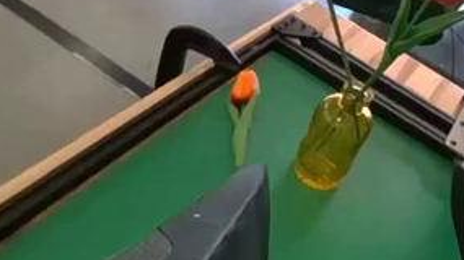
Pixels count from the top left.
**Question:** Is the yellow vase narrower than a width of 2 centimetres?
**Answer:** no

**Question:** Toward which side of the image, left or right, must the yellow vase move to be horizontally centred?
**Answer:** left

